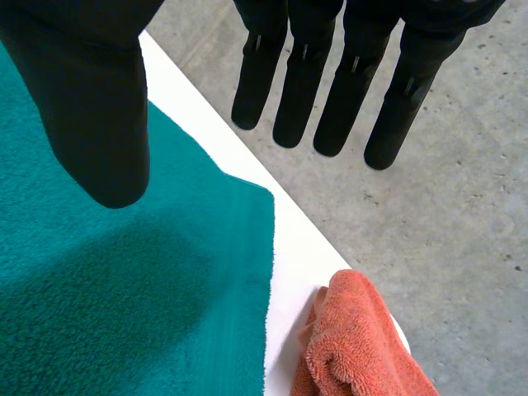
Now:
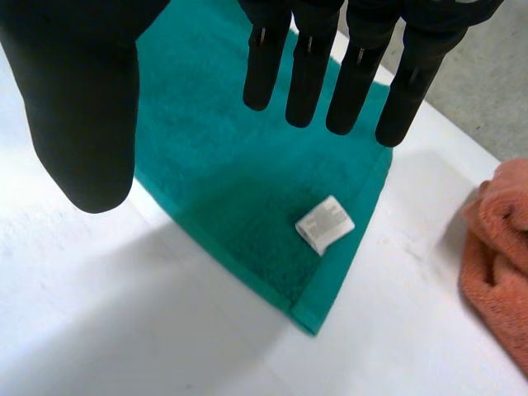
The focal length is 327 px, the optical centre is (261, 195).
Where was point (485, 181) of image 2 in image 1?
[323, 288]
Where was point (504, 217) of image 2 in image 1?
[326, 363]
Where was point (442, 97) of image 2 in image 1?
[297, 189]
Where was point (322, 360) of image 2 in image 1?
out of view
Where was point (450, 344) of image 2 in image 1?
out of view
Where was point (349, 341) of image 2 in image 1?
out of view
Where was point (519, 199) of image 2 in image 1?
[338, 349]
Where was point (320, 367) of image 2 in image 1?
out of view
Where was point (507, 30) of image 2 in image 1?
[347, 146]
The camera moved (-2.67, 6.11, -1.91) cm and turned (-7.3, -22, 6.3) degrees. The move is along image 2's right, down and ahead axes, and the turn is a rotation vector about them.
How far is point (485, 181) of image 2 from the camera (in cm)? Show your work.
Match in image 1: (323, 288)
Lens distortion: small
Without the rotation = (323, 288) rotated by (7.3, 22, -6.3) degrees = (477, 240)
Shift in y = 240 - 181 = 59 px
Pixels from centre = 240 - 195 = 45 px
Depth = (focal length * move down - pixels from centre * move ahead) / shift = (327 * 6.11 - 45 * (-1.91)) / 59 = (1997.97 - (-85.95)) / 59 = 2083.92 / 59 = 35.3 cm
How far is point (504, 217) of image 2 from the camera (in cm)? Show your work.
Match in image 1: (326, 363)
Lens distortion: small
Without the rotation = (326, 363) rotated by (7.3, 22, -6.3) degrees = (486, 321)
Shift in y = 321 - 217 = 104 px
Pixels from centre = 321 - 195 = 126 px
Depth = (focal length * move down - pixels from centre * move ahead) / shift = (327 * 6.11 - 126 * (-1.91)) / 104 = (1997.97 - (-240.66)) / 104 = 2238.63 / 104 = 21.5 cm
